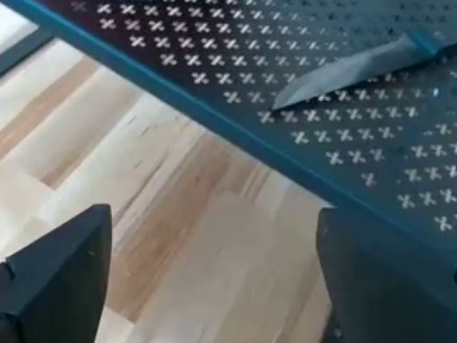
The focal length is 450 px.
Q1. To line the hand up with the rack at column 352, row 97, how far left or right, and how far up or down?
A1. 7.1 cm to the right; 1.0 cm up

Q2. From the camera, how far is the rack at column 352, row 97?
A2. roughly 20.7 cm

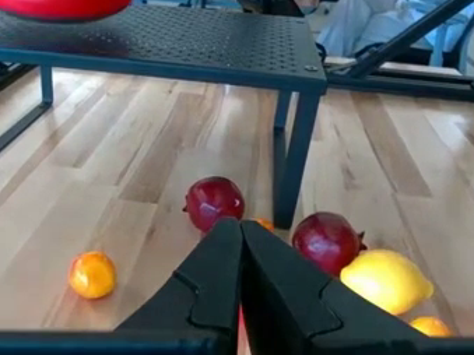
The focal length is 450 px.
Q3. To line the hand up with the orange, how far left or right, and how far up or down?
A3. 8.3 cm to the left; 11.7 cm down

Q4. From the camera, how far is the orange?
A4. roughly 30.5 cm

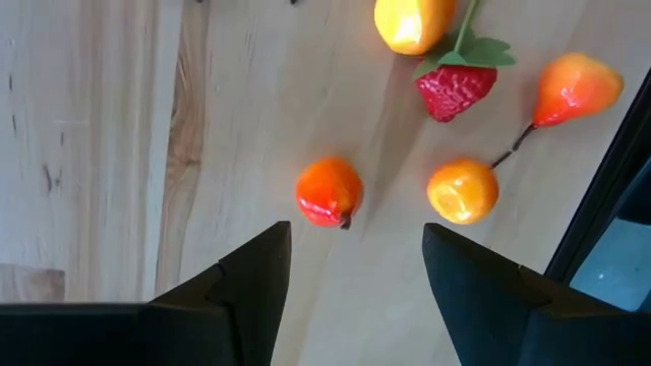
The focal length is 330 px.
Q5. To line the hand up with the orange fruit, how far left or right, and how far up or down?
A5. 0.9 cm to the left; 0.4 cm up

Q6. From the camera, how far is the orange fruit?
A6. roughly 14.3 cm

